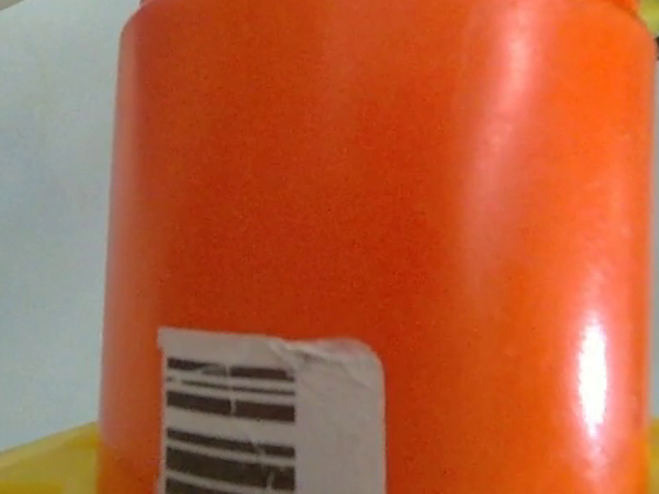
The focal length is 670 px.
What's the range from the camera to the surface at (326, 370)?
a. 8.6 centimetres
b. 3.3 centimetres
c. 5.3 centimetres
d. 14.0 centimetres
c.
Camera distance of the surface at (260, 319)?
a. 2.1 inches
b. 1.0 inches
a.
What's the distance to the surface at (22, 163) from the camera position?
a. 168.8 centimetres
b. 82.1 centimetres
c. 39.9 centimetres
c.
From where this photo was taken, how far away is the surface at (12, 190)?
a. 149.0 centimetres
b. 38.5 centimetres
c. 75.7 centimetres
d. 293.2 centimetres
b.
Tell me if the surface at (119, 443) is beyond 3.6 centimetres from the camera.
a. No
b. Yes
b.
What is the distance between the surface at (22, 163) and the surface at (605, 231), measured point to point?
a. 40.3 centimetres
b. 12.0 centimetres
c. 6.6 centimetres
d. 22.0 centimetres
a.
